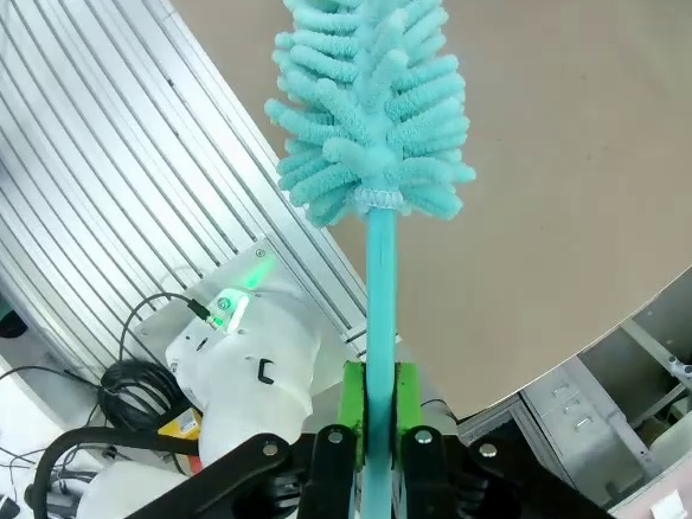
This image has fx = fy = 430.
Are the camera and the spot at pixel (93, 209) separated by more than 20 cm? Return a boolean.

true

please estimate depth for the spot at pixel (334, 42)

about 12.7 cm

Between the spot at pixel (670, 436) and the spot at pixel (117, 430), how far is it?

about 144.1 cm

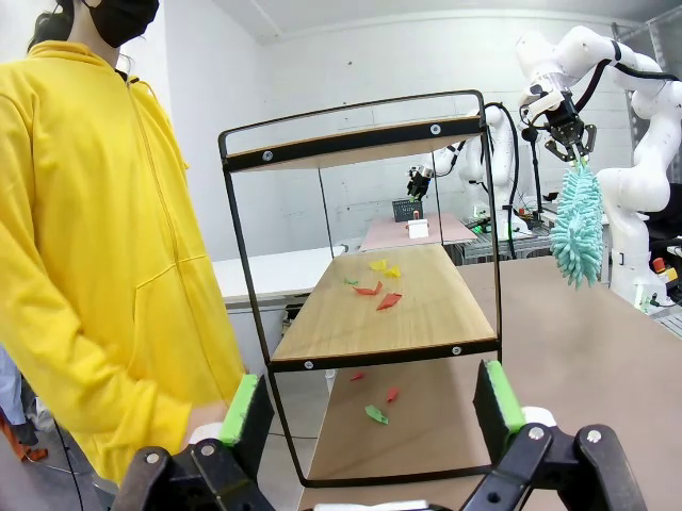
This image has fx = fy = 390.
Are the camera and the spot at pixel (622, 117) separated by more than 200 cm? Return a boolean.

true

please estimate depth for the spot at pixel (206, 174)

about 211.0 cm

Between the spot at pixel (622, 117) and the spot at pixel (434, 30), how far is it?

about 230.2 cm

